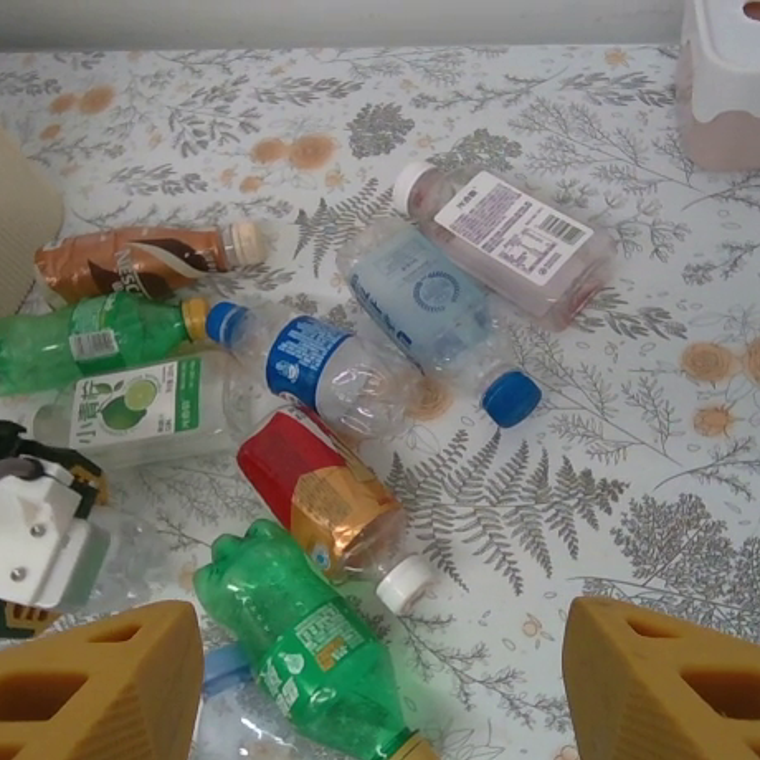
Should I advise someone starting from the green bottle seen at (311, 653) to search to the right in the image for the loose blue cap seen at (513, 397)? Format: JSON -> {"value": "yes"}
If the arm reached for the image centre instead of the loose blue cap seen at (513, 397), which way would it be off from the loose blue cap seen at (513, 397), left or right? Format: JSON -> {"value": "left"}
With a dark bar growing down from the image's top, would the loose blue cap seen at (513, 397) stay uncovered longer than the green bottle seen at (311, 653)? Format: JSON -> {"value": "no"}
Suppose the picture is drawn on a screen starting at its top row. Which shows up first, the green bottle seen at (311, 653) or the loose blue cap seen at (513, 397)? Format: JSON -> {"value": "the loose blue cap"}
